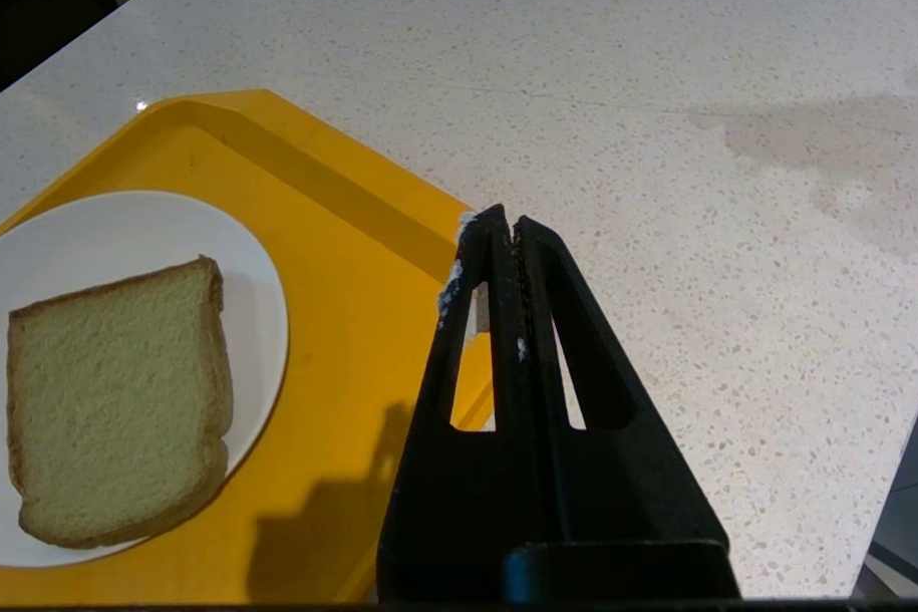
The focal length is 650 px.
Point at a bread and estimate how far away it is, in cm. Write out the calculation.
Pixel: (116, 347)
Edge pixels: (7, 413), (231, 394)
Size in the image = √((231 - 7)² + (413 - 394)²) = 225 px
True size ≈ 10.9 cm
Depth = focal length · true size / size in the image = 650 · 10.9 / 225 = 31.5 cm
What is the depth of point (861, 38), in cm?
47.9
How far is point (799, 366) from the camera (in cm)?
34.9
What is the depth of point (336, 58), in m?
0.472
